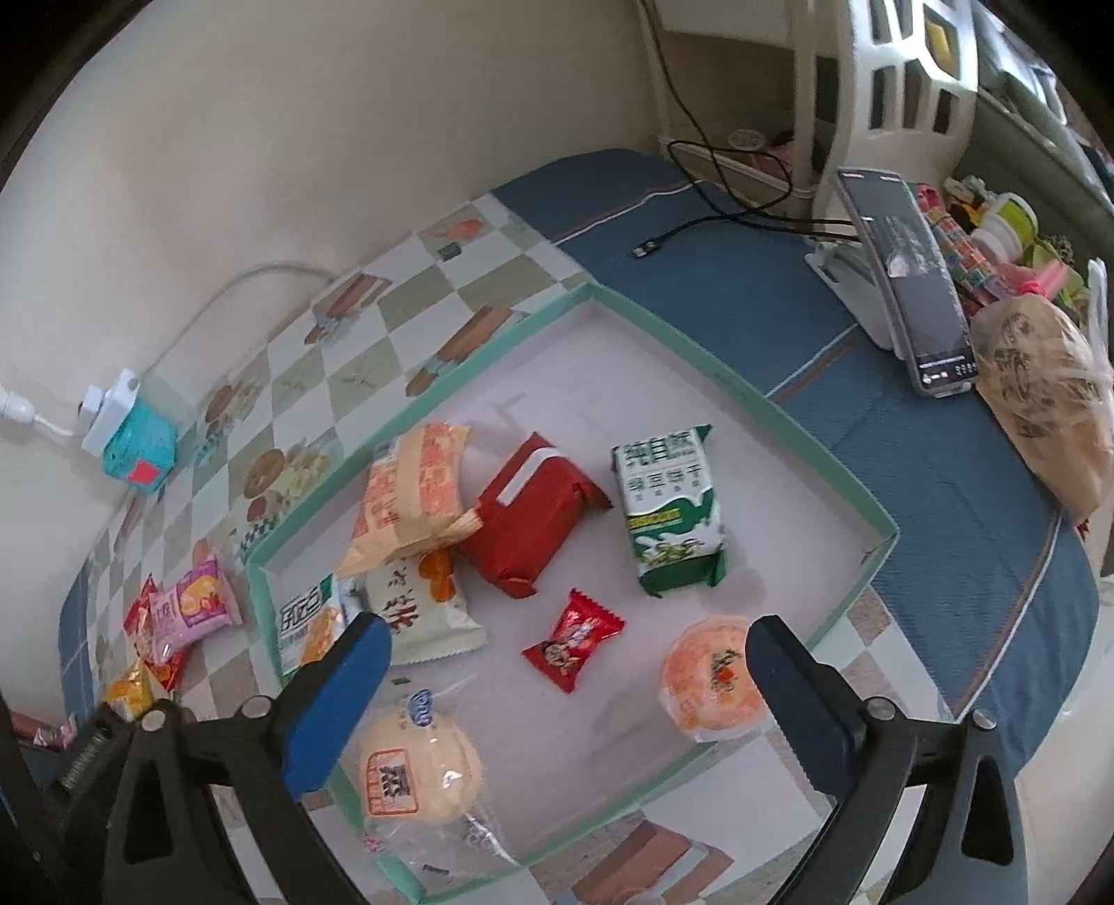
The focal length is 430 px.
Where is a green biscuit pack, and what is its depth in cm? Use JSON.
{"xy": [672, 519], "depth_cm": 17.7}
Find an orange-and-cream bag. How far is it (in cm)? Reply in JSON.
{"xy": [411, 502], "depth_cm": 17.1}
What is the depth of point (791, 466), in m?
0.20
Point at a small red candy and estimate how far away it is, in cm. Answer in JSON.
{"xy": [573, 639], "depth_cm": 17.8}
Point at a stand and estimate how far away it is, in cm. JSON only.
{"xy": [856, 290], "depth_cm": 23.5}
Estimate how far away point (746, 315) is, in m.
0.25
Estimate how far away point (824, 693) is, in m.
0.07
